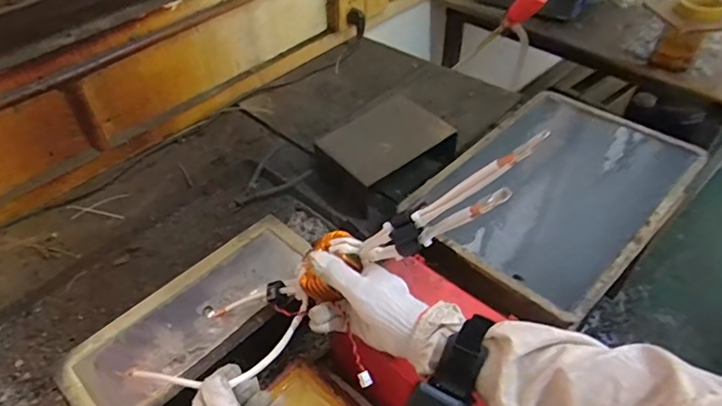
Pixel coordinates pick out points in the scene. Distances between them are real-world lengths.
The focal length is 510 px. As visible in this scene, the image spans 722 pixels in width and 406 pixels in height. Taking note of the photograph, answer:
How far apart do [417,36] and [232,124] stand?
2.654 feet

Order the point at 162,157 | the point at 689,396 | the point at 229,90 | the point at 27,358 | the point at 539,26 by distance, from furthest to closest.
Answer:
the point at 539,26, the point at 229,90, the point at 162,157, the point at 27,358, the point at 689,396

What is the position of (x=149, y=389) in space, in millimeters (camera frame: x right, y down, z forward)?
(-241, 212, 552)

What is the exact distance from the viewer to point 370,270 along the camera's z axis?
0.529 metres

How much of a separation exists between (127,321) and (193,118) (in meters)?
0.582

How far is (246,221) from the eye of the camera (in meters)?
0.848

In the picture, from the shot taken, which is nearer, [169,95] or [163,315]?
[163,315]

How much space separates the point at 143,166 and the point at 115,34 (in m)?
0.245

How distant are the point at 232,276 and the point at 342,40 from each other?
0.818 m

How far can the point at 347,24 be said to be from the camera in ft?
4.188

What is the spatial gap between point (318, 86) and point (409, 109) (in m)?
0.340

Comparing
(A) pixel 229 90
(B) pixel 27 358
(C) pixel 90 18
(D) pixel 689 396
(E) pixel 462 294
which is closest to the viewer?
(D) pixel 689 396

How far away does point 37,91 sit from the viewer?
2.733 ft

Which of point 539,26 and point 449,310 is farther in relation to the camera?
point 539,26

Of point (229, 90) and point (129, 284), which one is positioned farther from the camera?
point (229, 90)

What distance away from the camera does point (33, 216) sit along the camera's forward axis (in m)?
0.884

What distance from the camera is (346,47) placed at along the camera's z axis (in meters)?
1.359

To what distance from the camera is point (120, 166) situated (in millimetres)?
994

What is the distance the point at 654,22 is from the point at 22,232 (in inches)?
60.22

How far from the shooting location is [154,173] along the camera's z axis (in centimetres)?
96.6

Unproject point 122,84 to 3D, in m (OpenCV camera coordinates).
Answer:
(-0.453, -0.223, 0.943)

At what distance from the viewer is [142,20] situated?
3.045ft

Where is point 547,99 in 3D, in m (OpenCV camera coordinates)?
(0.367, -0.205, 1.052)
